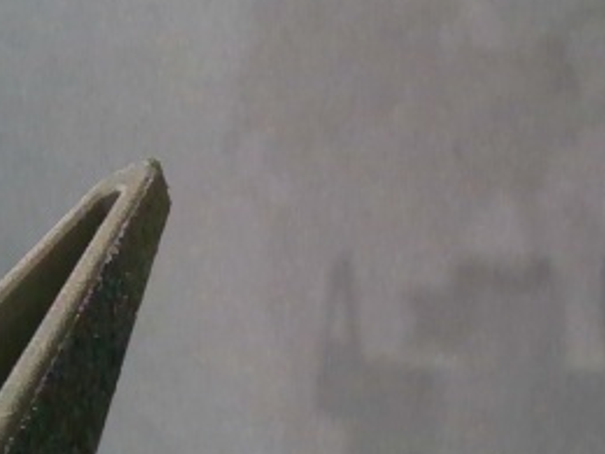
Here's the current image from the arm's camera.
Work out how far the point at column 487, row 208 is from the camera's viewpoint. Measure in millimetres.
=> 296 millimetres
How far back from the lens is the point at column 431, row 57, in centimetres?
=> 30.2 centimetres
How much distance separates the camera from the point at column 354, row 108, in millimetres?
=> 309 millimetres
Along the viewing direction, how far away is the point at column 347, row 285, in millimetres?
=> 309 millimetres
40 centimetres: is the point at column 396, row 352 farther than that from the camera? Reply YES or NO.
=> NO
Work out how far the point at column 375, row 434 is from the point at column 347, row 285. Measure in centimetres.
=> 6.1 centimetres
